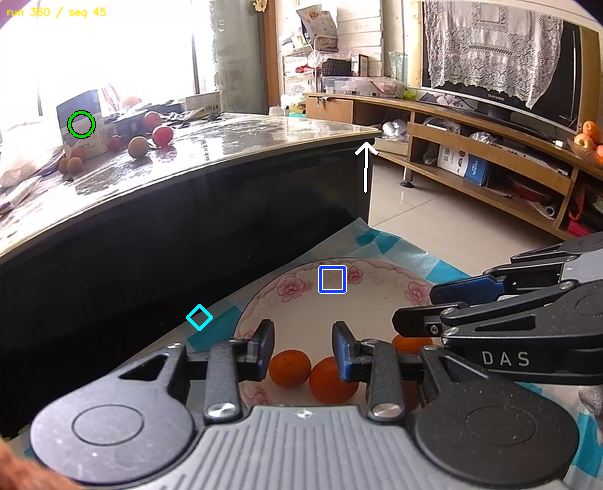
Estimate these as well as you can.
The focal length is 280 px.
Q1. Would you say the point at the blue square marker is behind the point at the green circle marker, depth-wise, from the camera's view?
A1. No.

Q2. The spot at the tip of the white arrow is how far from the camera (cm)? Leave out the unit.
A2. 27.7

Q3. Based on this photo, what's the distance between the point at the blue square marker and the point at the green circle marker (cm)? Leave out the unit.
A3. 48.9

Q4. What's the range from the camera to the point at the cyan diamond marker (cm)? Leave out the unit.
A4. 24.6

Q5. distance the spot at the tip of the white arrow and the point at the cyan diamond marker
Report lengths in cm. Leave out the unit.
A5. 24.5

